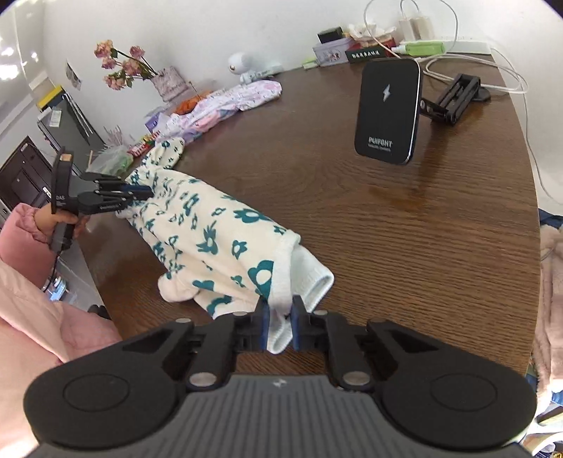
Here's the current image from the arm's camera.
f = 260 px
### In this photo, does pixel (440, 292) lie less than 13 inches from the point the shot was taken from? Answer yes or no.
Yes

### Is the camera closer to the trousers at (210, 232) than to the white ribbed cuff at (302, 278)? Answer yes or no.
No

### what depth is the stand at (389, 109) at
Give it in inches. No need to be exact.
Close to 7 inches.

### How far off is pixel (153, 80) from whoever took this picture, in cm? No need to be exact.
Maybe 96 centimetres.

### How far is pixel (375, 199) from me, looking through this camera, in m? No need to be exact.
0.21 metres from the camera.

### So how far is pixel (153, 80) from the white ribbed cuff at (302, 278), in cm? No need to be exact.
Roughly 126 centimetres in a straight line.

